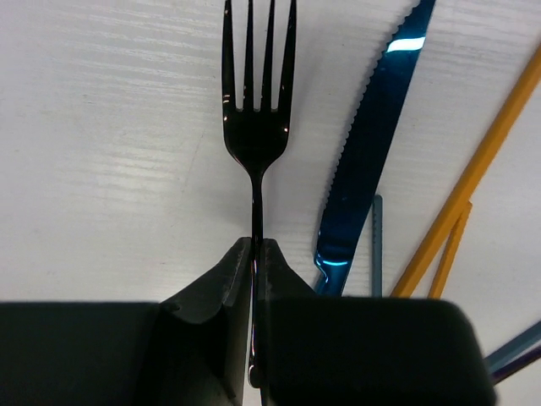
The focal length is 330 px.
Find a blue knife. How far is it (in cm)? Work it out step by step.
Position in the image: (359, 168)
Edge pixels: (347, 137), (388, 150)
Apparent size = √((388 − 347)² + (150 − 137)²) = 43 px
Real size ≈ 1.8 cm
Depth = focal length × real size / apparent size = 330 × 1.8 / 43 = 13.8 cm
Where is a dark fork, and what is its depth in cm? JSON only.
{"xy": [254, 134], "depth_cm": 12.0}
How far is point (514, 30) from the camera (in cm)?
11.2
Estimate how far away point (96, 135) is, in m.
0.131
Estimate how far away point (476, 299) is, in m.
0.179
